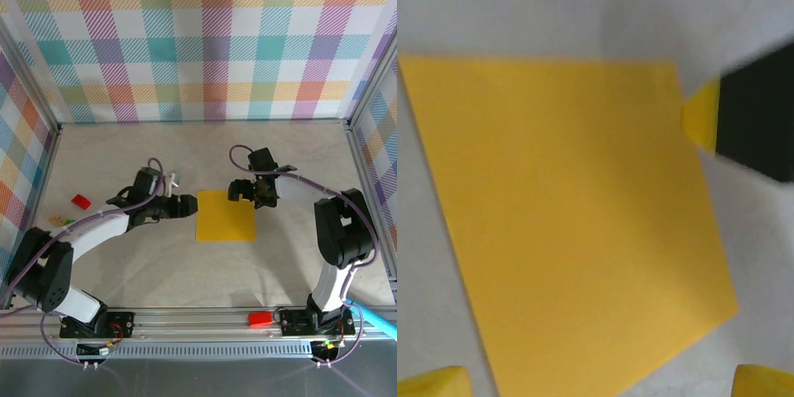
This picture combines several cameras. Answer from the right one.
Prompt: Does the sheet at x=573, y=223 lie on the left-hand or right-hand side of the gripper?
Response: left

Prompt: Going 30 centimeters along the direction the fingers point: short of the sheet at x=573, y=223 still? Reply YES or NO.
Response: NO

